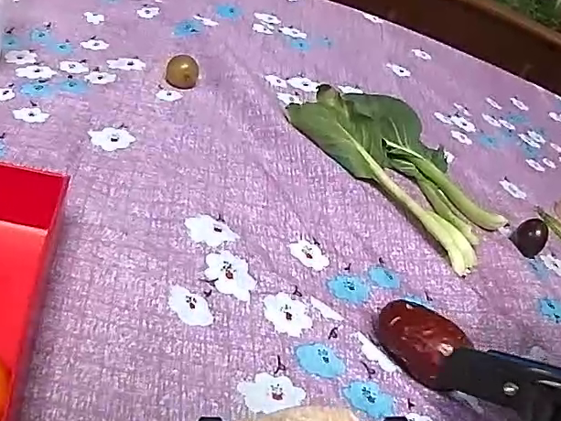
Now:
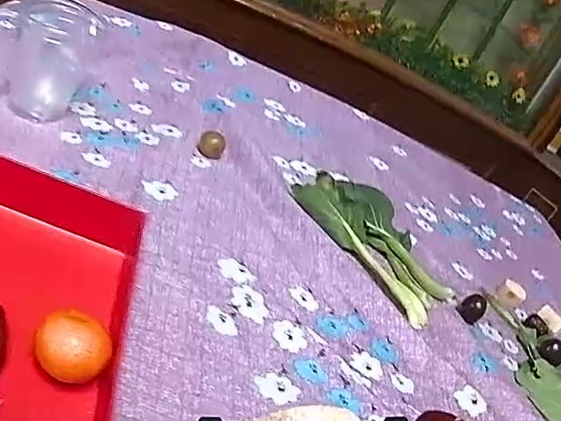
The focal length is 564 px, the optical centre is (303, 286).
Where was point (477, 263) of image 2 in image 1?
[528, 177]
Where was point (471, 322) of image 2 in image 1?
[532, 255]
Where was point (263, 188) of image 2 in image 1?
[250, 116]
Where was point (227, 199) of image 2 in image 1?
[202, 137]
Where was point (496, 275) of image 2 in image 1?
[552, 189]
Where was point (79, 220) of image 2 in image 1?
out of view
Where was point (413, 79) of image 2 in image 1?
out of view
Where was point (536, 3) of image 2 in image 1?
out of view
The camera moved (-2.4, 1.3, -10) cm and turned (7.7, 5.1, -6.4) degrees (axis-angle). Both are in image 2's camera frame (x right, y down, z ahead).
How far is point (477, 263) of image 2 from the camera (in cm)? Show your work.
Match in image 1: (528, 177)
Lens distortion: too large to triangulate
Estimated depth ≈ 60.2 cm
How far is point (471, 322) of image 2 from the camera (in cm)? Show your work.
Match in image 1: (532, 255)
Lens distortion: too large to triangulate
Estimated depth ≈ 48.5 cm
